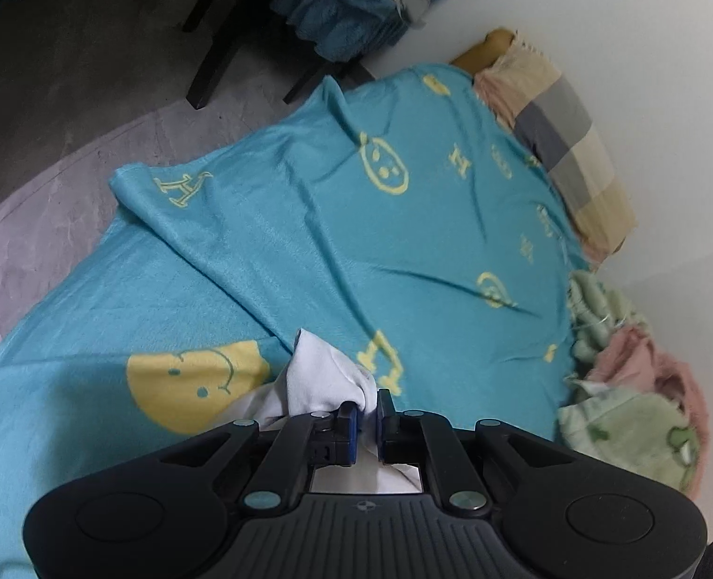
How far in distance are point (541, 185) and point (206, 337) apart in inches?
32.72

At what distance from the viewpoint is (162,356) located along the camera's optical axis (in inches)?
5.77

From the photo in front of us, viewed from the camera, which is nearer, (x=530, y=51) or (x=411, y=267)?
(x=411, y=267)

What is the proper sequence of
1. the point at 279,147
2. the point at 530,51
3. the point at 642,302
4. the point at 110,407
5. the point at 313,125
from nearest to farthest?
the point at 110,407 < the point at 279,147 < the point at 313,125 < the point at 530,51 < the point at 642,302

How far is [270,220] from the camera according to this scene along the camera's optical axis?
9.13 inches

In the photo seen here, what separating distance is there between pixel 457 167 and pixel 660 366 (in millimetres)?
586

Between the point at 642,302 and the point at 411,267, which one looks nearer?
the point at 411,267

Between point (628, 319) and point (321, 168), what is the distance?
74.0 centimetres

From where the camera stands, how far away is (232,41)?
55.5cm

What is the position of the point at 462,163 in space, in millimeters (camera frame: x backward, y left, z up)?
(-484, -156, 191)

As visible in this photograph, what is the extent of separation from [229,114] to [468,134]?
0.574 m

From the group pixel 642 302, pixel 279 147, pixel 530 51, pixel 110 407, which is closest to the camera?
pixel 110 407

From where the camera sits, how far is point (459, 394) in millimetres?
297

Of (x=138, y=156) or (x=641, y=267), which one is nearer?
(x=138, y=156)

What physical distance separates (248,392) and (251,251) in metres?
0.088

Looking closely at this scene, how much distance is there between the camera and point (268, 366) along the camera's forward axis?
0.609 ft

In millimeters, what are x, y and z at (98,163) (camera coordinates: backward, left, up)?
(-510, 497, 254)

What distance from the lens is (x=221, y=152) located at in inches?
11.14

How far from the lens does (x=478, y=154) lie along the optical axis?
536mm

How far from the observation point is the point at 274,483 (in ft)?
0.208

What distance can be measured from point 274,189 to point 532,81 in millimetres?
883

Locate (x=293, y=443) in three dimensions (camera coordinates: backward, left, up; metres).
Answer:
(-0.083, 0.016, -0.039)

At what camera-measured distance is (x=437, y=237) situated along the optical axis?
1.157 ft
